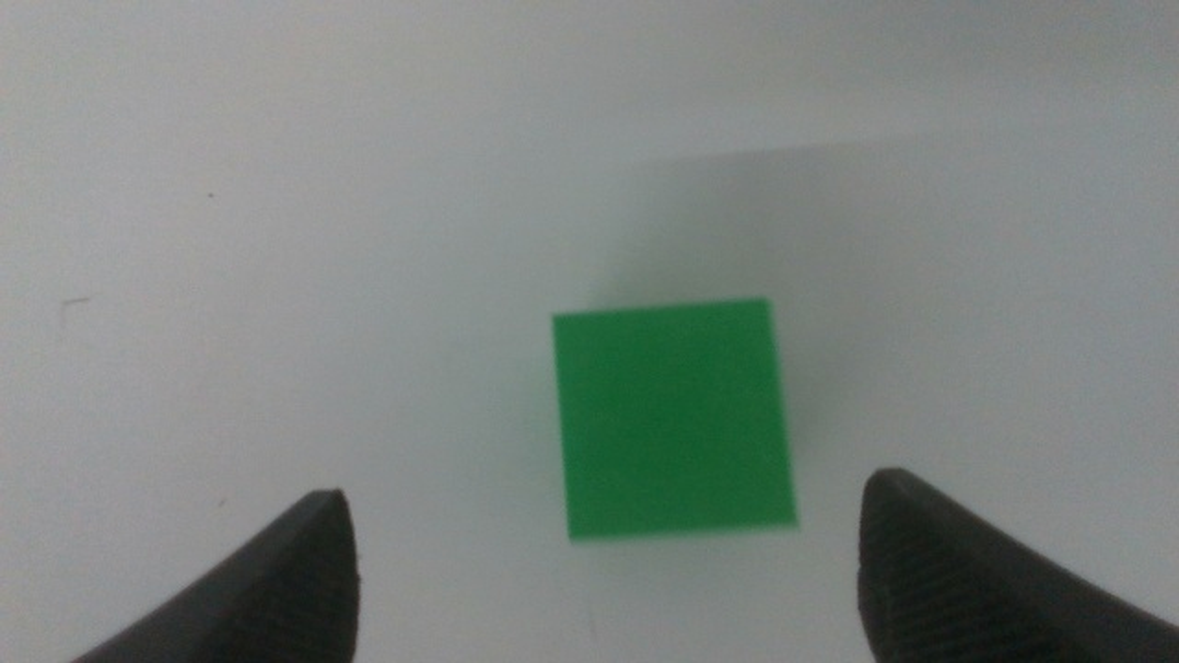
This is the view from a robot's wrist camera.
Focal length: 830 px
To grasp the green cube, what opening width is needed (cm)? Around 5.0 cm, I'd say.
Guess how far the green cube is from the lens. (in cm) 18.3 cm, roughly.
